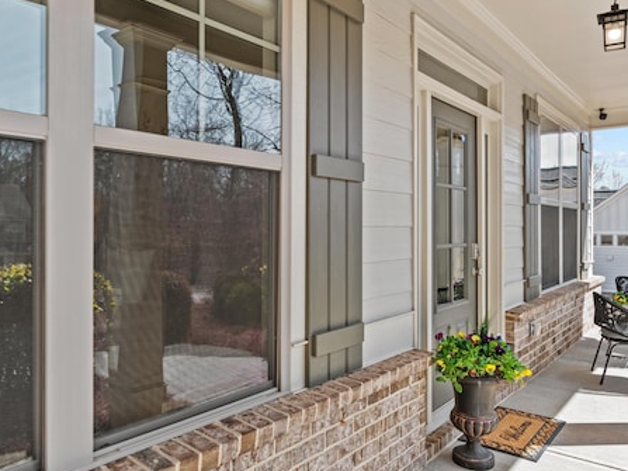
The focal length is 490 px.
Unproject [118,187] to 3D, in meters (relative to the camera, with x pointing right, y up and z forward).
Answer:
(-0.58, 0.14, 1.44)

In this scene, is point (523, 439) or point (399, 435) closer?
point (399, 435)

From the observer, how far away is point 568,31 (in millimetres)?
3983

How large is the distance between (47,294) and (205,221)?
572 millimetres

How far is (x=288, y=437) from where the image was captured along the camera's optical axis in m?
1.82

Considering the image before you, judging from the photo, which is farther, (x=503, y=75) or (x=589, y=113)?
(x=589, y=113)

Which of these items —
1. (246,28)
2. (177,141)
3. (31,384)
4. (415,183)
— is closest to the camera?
(31,384)

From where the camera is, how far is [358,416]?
2219mm

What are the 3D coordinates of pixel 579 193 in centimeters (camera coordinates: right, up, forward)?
(340, 54, 647)

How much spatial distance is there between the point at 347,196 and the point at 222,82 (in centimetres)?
80

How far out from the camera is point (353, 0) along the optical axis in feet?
7.55

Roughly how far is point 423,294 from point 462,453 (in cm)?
90

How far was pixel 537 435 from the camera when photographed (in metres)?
3.23

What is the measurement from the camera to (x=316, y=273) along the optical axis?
82.7 inches

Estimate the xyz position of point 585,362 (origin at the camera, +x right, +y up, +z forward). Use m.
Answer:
(2.68, -1.25, 5.02)

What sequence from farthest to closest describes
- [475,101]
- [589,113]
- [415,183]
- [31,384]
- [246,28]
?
[589,113]
[475,101]
[415,183]
[246,28]
[31,384]

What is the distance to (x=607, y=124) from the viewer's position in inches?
273

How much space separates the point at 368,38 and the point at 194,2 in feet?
3.58

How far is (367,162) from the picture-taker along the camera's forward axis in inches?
98.2

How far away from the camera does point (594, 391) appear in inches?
161

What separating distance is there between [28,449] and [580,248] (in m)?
6.75

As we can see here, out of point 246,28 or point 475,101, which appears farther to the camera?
point 475,101

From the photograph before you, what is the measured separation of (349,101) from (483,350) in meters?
1.54
